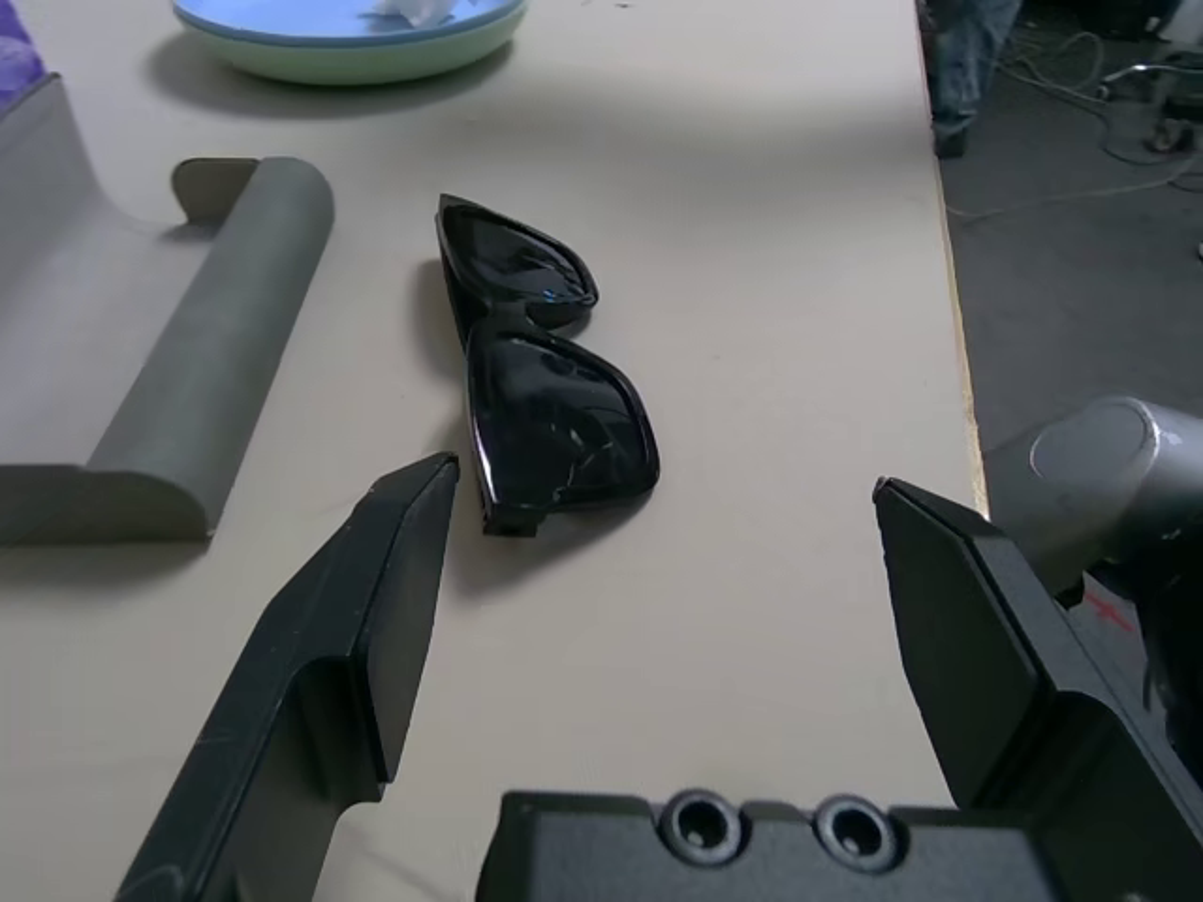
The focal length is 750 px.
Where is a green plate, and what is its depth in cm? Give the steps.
Pixel: (356, 68)
Endpoints: (205, 43), (508, 43)
Apparent span = 508 − 205 = 303 px
Real span ≈ 15.1 cm
Depth = focal length × real span / apparent span = 750 × 15.1 / 303 = 37.4 cm
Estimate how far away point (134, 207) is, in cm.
29.5
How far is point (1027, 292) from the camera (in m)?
1.524
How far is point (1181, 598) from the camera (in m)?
0.356
